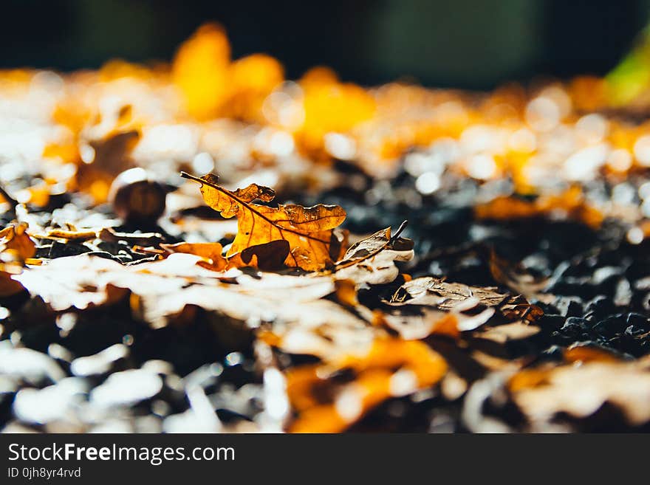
What's the camera depth reading for the dry oak leaf located at [277, 222]?
0.375 m

At what distance from the camera does the curled leaf located at [374, 258] appear?
0.366 m

Tell me whether the point at [167, 352] is closer to the camera than the acorn located at [137, 196].
yes

Does the gap between the lens and the point at [481, 346] exceed 0.2 m?
yes

Which sits closer to the camera, the point at [613, 411] or the point at [277, 224], in this frame?
the point at [613, 411]

Let me check the distance from the curled leaf located at [374, 258] to the point at [613, 411].
0.116 m

What is the Euclidean distance between the dry oak leaf located at [277, 222] and the point at [277, 224]?
0.001 m

